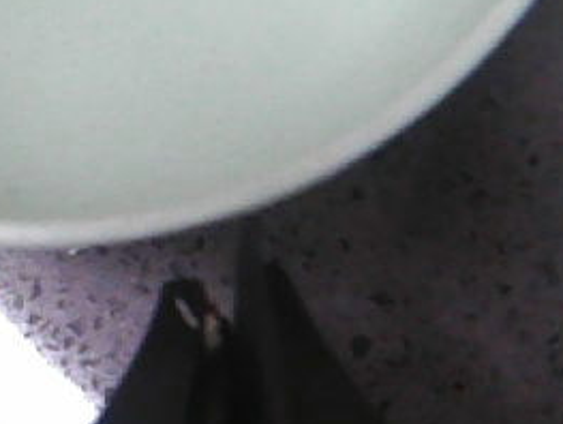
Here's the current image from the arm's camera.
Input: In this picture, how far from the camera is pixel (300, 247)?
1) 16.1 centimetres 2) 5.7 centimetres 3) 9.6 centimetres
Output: 1
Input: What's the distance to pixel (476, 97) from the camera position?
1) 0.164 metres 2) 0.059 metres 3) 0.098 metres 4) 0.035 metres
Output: 1
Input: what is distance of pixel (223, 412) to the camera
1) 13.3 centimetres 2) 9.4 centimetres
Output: 2
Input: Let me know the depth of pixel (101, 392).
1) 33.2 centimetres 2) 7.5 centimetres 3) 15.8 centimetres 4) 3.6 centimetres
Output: 3
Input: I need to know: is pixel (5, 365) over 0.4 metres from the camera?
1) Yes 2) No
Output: 2
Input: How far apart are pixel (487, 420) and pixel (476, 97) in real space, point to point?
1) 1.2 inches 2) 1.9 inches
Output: 2
